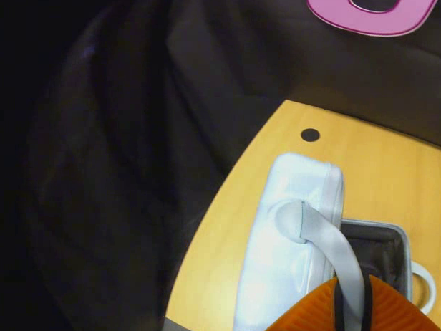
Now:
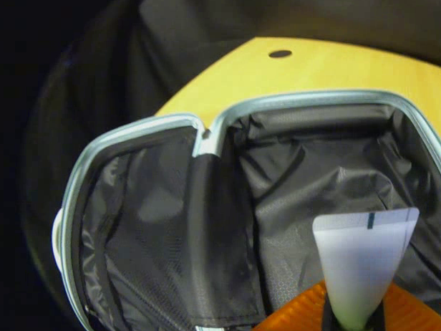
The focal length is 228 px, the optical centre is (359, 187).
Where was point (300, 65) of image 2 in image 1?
[327, 150]
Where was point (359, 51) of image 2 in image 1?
[374, 132]
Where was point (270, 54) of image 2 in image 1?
[301, 133]
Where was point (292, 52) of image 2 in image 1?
[320, 133]
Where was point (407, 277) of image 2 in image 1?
hidden
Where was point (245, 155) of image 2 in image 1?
hidden
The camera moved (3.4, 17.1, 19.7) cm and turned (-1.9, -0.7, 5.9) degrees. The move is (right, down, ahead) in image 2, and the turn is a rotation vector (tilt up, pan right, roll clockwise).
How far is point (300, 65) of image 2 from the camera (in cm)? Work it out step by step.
Match in image 1: (327, 150)
Lens distortion: too large to triangulate
Depth by eye ≈ 40.9 cm
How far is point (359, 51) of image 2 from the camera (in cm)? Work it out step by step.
Match in image 1: (374, 132)
Lens distortion: too large to triangulate
Depth by eye ≈ 49.0 cm
